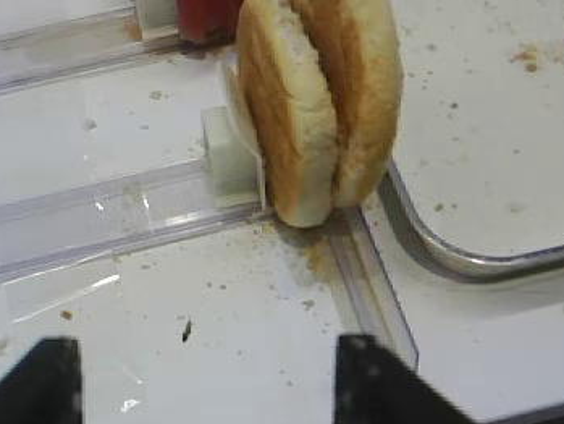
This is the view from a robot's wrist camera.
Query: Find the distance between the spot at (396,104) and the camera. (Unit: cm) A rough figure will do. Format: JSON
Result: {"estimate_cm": 25}
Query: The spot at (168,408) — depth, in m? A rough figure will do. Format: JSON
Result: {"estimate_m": 0.28}
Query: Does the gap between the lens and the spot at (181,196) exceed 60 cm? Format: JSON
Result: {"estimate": false}
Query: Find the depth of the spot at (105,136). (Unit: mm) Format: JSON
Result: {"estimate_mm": 348}
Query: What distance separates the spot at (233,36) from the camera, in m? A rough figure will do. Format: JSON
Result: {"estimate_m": 0.38}
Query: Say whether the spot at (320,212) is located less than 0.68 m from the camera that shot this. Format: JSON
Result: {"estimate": true}
